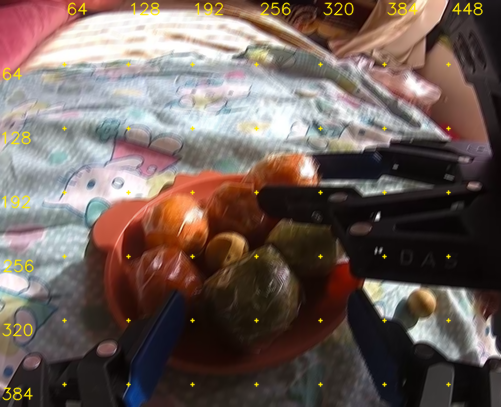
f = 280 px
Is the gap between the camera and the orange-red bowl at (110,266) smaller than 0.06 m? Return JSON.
{"value": false}

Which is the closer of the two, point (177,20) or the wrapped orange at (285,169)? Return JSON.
{"value": "wrapped orange at (285,169)"}

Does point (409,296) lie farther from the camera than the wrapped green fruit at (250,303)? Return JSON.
{"value": true}

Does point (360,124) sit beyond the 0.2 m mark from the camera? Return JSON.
{"value": true}

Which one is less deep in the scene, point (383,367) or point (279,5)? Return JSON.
{"value": "point (383,367)"}

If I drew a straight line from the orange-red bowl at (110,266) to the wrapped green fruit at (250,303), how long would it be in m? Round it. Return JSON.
{"value_m": 0.08}

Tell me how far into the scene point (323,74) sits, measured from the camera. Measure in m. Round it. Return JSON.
{"value_m": 0.42}

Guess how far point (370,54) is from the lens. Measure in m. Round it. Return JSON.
{"value_m": 1.29}

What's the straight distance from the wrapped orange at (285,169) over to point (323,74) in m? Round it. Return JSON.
{"value_m": 0.34}

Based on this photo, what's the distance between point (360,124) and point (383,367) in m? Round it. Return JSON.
{"value_m": 0.28}

